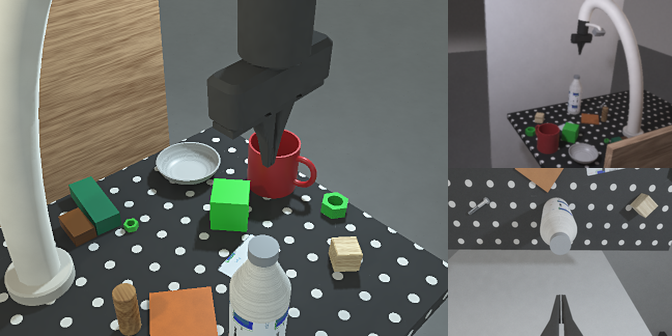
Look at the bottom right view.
Prompt: Which one's nearer, the bolt @ (479, 205) or the bottle @ (558, 226)? Use a full sentence.
Response: For the bolt @ (479, 205) versus the bottle @ (558, 226), closer to the camera is the bottle.

Prompt: depth from camera for pixel (546, 232)
Answer in centimeters. Tell me briefly.
Response: The camera is separated from pixel (546, 232) by 27.2 cm.

Prompt: What is the distance between the cube @ (644, 205) and the bolt @ (479, 205), measured point to point, in centimeters? Use a full sentence.
Response: The distance of the cube @ (644, 205) from the bolt @ (479, 205) is about 36.6 cm.

Prompt: Please report the distance between the lens and the cube @ (644, 205). Answer in centimeters. Use a full sentence.
Response: The cube @ (644, 205) has a depth from the camera of 38.3 cm.

Prompt: Does pixel (614, 263) lie farther from the camera than pixel (648, 235)? Reply YES or NO.
Response: YES.

Prompt: Estimate the distance from the camera to pixel (633, 276). Answer in centimeters. Tell me briefly.
Response: Looking through the camera, pixel (633, 276) is about 168.1 cm away.

Prompt: Of the two, pixel (587, 174) and pixel (606, 272), which one is farther back? Use a full sentence.
Response: Seen from the camera, of pixel (587, 174) and pixel (606, 272) the further one is pixel (606, 272).

